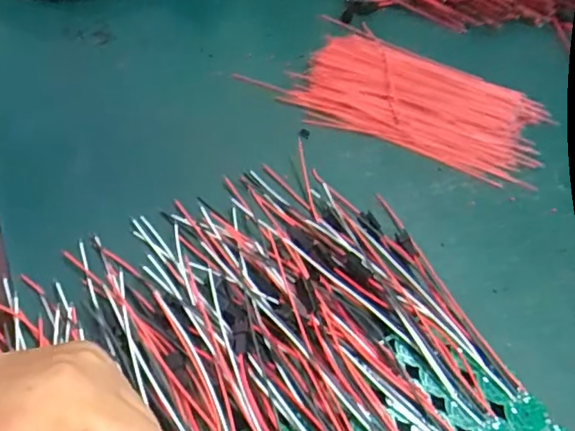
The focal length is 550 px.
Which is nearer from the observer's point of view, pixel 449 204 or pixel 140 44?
pixel 449 204

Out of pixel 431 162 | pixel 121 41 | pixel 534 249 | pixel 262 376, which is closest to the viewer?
pixel 262 376

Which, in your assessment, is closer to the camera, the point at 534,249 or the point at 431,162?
the point at 534,249

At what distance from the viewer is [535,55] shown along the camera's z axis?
449 mm

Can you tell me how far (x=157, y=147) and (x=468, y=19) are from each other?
285 millimetres

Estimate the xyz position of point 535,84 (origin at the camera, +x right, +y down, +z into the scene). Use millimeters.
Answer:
(201, -106, 445)

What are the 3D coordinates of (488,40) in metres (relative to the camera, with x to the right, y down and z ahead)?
(0.167, -0.145, 0.456)

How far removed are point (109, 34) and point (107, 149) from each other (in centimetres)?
11.8

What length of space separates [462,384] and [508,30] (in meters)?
0.318

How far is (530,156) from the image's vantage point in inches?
14.55

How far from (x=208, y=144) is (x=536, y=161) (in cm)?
22.0

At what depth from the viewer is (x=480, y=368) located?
27.0 centimetres

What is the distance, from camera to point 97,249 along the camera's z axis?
1.012 feet

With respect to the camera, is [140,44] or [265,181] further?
[140,44]

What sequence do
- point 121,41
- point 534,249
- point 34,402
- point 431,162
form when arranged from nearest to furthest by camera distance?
point 34,402 → point 534,249 → point 431,162 → point 121,41

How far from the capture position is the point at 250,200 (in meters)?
0.335

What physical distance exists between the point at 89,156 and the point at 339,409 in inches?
9.10

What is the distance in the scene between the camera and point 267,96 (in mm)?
394

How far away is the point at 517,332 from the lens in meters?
0.296

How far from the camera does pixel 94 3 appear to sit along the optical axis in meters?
0.462

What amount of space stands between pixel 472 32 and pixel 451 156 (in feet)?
0.497

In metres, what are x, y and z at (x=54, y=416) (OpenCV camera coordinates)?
(-0.075, 0.065, 0.178)

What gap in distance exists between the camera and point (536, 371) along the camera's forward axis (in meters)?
0.283
